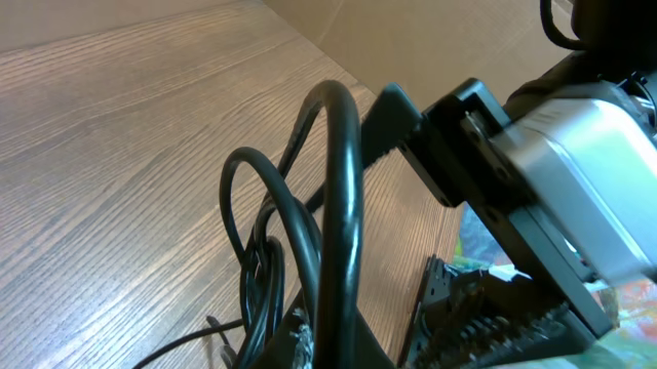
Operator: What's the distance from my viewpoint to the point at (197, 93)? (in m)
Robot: 0.617 metres.
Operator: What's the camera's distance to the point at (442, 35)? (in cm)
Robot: 80.4 centimetres.
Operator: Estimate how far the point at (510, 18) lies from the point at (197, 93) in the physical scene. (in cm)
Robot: 68.4 centimetres.
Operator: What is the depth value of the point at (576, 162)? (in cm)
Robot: 8.4 centimetres.
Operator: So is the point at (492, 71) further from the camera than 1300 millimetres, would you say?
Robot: No.
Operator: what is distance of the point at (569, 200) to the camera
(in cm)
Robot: 8.7 centimetres.
